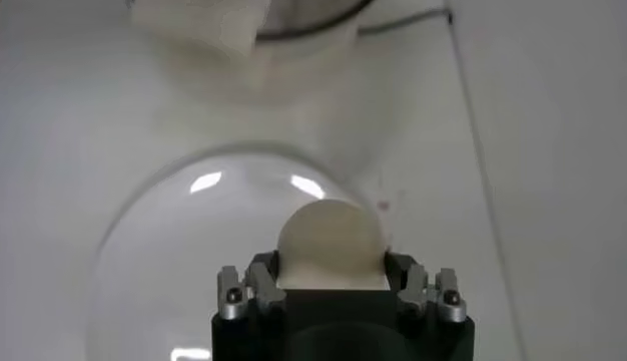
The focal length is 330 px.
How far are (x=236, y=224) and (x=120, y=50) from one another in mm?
240

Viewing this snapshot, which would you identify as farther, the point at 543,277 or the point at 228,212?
the point at 543,277

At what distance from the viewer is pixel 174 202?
0.343 meters

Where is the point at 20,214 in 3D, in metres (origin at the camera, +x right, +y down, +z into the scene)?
(-0.290, 0.033, 0.324)

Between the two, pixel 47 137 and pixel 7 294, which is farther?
pixel 47 137

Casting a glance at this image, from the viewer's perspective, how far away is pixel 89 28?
1.223 ft

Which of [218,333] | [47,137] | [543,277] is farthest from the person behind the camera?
[543,277]

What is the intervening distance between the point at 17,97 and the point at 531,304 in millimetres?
620

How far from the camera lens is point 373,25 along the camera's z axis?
0.432 m

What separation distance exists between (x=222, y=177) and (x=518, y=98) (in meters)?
0.375

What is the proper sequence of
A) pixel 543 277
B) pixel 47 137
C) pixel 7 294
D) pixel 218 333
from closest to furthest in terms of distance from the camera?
1. pixel 218 333
2. pixel 7 294
3. pixel 47 137
4. pixel 543 277

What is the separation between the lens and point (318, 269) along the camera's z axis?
0.688 feet

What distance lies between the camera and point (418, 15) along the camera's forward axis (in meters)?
0.447

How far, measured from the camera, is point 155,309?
325 mm

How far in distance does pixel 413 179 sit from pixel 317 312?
284mm

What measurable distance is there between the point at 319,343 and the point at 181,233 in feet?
0.847

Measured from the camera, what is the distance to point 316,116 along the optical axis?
393 mm

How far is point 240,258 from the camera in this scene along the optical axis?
1.135 ft

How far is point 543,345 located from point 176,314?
0.411 m

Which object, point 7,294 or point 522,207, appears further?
point 522,207

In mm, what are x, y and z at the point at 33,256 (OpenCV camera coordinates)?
(-273, 74, 319)

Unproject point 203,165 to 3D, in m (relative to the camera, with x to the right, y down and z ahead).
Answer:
(-0.118, -0.016, 0.355)

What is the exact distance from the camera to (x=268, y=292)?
14.9 centimetres
